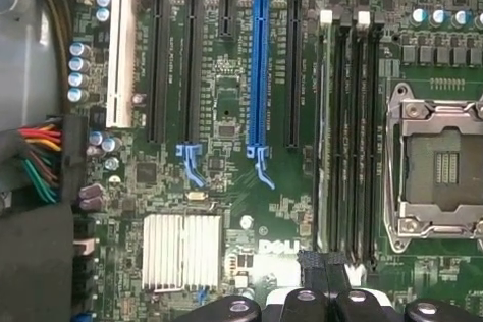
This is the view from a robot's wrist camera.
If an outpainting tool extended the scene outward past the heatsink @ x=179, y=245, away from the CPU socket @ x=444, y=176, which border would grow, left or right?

left

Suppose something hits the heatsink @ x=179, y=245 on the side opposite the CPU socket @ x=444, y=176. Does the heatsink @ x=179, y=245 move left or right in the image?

right

